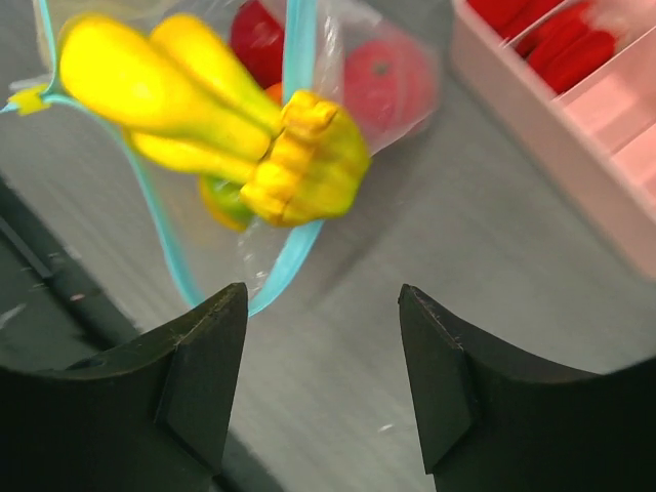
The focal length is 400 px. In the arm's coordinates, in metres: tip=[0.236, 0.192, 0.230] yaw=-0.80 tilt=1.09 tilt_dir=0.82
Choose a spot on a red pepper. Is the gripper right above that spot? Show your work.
Red pepper: at (592, 50)
Where the gripper would land: (347, 316)
Offset right in the picture ≈ 0.192 m
Offset up in the picture ≈ 0.198 m
Picture right, in the arm's axes = (cos(yaw), sin(yaw)) = (cos(-0.80), sin(-0.80)) = (0.697, -0.717)
Picture up, in the arm's axes = (-sin(yaw), cos(yaw)) = (0.717, 0.697)
Move = offset right × picture right + offset up × picture up = 0.192 × (0.697, -0.717) + 0.198 × (0.717, 0.697) = (0.276, 0.000) m
New position = tip + move = (0.236, 0.192) + (0.276, 0.000) = (0.512, 0.192) m
Distance to move = √(0.276² + 0.000²) = 0.276 m
Lined up (within 0.02 m)? 0.276 ≥ 0.02, so no
